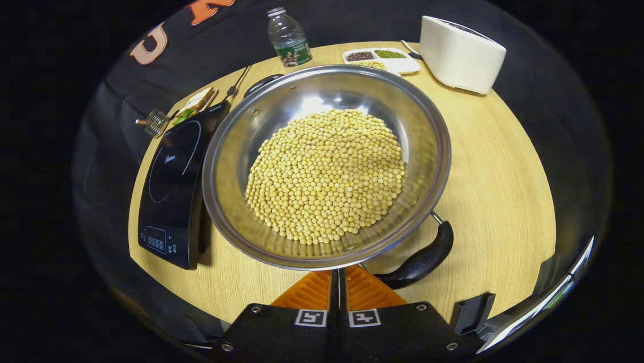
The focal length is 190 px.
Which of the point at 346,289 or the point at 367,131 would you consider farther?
the point at 367,131

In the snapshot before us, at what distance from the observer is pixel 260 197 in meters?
0.19

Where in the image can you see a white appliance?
(462, 46)

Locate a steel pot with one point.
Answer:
[420,117]

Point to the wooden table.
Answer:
(500,189)

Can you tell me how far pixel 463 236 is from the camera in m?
0.13

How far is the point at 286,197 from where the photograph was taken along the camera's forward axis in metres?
0.18

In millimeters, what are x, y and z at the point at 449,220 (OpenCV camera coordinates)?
(128, 44, 146)

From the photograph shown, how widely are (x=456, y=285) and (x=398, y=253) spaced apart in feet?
0.26

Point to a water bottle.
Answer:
(288, 37)

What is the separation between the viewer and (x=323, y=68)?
17.6cm

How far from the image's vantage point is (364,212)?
0.16 meters

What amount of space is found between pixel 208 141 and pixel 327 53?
369 millimetres

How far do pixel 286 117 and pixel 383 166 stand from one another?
5.38 inches

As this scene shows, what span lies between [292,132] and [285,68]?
0.543 feet

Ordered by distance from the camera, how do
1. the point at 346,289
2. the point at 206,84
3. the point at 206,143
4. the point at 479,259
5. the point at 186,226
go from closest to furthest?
the point at 346,289, the point at 479,259, the point at 186,226, the point at 206,143, the point at 206,84

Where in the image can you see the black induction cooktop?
(174, 185)

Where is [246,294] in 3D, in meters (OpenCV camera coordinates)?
(-0.093, 0.149, 0.161)

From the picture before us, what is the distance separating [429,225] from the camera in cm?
14.9

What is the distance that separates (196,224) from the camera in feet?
0.59

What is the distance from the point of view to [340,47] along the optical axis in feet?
1.17

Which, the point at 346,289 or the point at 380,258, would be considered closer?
the point at 346,289
